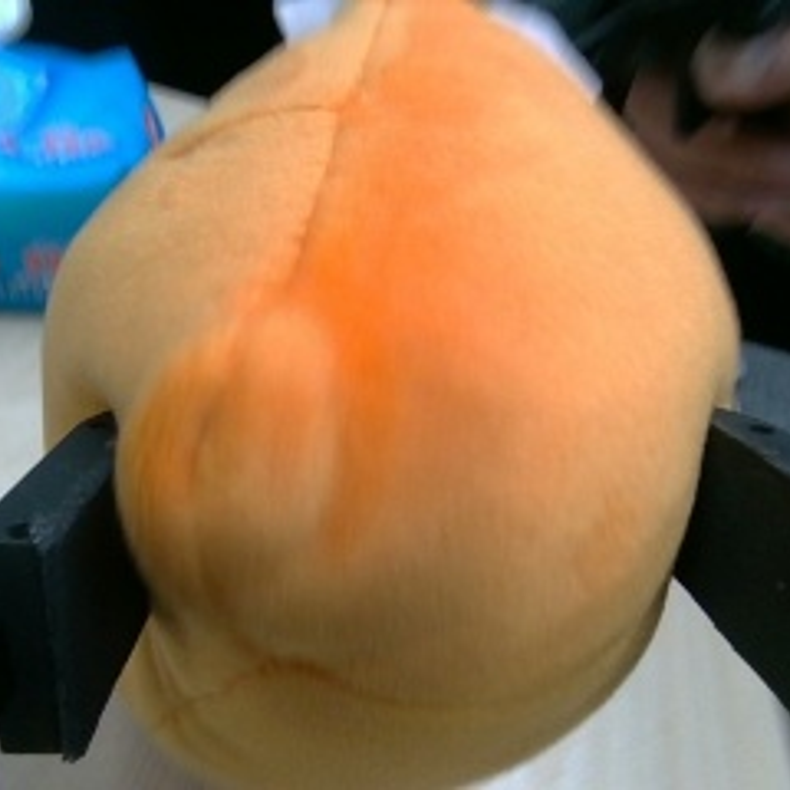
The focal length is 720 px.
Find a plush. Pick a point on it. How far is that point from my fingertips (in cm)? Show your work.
Where the fingertips would meet: pixel (416, 443), depth ≈ 11.4 cm
Plush: pixel (393, 324), depth ≈ 7.1 cm
Forward = object depth - fingertip depth = 7.1 - 11.4 = -4.3 cm
Right of the fingertips ≈ -0.6 cm
Down from the fingertips ≈ -1.5 cm
Straight-line distance = √(forward² + right² + down²) = √((-4.3)² + (-0.6)² + (-1.5)²) = 4.6 cm
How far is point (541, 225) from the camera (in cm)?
7.7
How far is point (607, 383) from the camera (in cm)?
7.2
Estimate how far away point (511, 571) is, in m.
0.068
